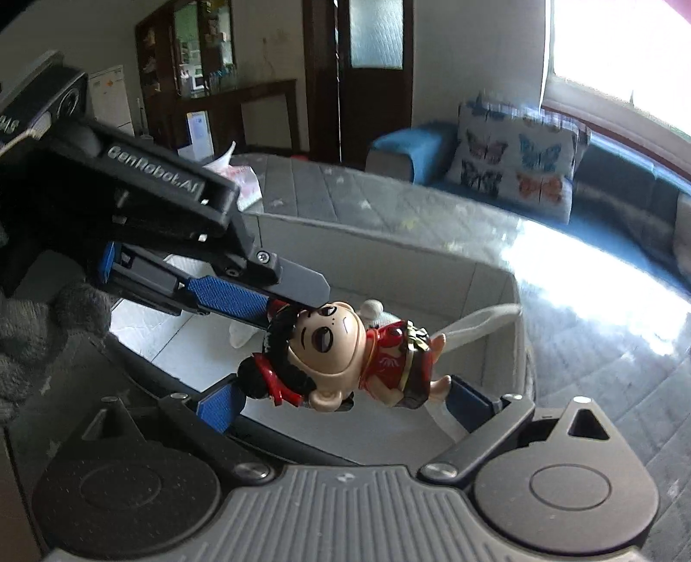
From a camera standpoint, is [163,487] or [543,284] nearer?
[163,487]

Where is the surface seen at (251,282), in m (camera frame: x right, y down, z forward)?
(-0.038, -0.007, 0.126)

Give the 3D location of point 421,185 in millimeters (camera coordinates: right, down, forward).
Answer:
(316, -476, 1241)

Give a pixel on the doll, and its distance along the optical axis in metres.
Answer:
(341,359), 0.127 metres

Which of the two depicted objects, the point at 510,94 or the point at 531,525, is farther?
the point at 510,94

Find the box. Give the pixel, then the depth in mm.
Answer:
(389,255), 269 mm

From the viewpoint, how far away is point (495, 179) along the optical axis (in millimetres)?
1248

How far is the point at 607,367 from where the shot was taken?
229mm

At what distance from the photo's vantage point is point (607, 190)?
1.146m

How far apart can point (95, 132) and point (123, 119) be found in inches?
172.51

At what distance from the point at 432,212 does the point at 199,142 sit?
392.0cm

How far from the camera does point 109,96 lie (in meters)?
2.464

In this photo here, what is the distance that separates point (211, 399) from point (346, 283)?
0.713 ft

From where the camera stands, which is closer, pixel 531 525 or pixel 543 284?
pixel 531 525

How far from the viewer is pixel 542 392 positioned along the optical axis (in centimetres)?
22.0

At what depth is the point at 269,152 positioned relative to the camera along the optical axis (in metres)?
2.569

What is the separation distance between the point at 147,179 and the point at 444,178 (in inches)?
58.90

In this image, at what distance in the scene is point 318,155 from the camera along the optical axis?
2395mm

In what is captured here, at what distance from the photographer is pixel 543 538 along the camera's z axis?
0.033m
